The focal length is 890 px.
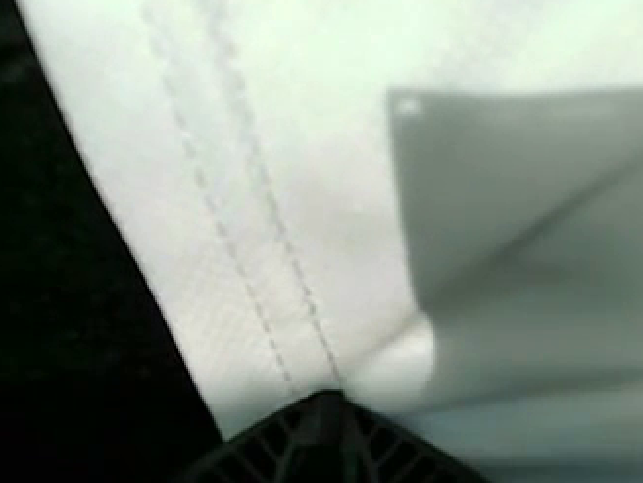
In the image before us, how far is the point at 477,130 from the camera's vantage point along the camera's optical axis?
0.12m

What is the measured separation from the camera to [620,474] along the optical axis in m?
0.14

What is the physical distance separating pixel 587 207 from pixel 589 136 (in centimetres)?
1.0

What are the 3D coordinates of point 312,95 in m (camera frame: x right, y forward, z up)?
(-0.001, 0.116, 0.019)

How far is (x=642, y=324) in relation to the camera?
12.9cm

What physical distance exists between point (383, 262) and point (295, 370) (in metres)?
0.02

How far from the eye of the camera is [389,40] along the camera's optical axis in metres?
0.11

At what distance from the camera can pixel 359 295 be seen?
128 millimetres

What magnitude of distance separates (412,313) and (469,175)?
0.02m

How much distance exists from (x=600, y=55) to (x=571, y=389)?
0.167 ft

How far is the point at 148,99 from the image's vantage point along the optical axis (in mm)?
117

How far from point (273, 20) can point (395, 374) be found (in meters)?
0.05

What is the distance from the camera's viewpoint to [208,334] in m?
0.13

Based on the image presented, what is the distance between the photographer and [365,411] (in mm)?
125

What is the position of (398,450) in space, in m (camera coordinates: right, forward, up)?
(0.010, 0.114, -0.027)

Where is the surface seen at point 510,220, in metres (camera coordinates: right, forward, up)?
(0.026, 0.122, 0.003)

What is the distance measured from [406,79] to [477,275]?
0.101ft

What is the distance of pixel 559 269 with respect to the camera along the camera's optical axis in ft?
0.41
